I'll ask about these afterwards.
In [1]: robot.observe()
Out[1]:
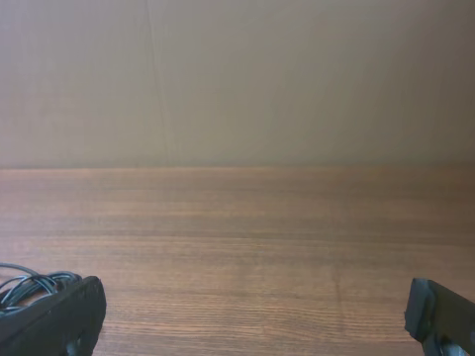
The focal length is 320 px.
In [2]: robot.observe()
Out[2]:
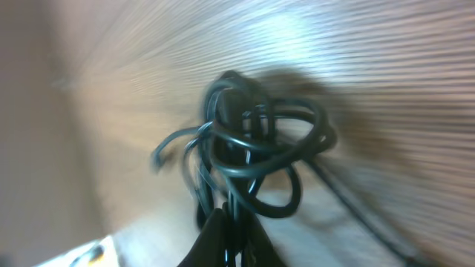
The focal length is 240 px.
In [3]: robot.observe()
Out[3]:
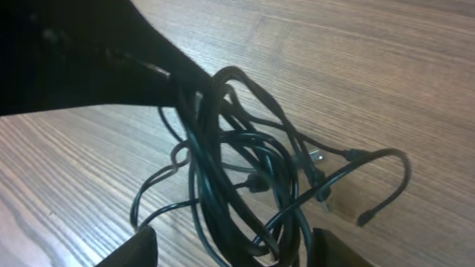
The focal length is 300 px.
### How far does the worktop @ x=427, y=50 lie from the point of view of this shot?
27.2 cm.

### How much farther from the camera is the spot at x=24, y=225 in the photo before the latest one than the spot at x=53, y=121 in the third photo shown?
27.8 cm.

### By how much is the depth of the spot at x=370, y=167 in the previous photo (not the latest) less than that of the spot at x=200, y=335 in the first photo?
20.6 cm.

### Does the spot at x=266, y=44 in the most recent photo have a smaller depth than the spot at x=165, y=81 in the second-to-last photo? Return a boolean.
False

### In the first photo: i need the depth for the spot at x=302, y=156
62.6 cm.

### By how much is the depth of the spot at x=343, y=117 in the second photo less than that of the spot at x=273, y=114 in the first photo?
50.3 cm.

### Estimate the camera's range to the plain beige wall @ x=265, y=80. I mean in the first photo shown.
57.2 cm.

